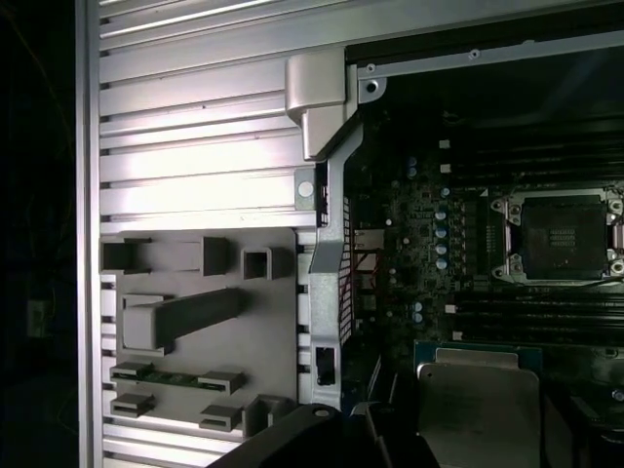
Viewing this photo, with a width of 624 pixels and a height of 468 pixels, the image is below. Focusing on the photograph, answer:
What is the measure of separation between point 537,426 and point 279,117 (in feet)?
1.030

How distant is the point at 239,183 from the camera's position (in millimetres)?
369

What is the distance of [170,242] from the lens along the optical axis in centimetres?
38.4

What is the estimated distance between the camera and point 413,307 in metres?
0.295

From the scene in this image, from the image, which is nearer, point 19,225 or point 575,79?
point 575,79

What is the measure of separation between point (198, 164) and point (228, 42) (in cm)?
12.2

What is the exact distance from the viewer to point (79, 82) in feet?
1.390

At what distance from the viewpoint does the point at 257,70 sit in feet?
1.198

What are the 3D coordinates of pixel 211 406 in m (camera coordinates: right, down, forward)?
(-0.093, 0.155, 0.361)

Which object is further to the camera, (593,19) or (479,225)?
(479,225)

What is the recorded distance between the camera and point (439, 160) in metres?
0.293

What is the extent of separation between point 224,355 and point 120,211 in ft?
0.626

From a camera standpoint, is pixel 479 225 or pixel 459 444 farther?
pixel 479 225

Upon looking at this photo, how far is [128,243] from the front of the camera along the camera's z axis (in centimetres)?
37.1

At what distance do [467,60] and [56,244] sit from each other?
1.634 meters

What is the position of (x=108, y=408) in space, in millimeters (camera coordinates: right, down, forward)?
(-215, 178, 408)

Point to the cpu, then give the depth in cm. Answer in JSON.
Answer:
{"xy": [477, 410], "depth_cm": 11.6}

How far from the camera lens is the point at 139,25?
40.6 cm
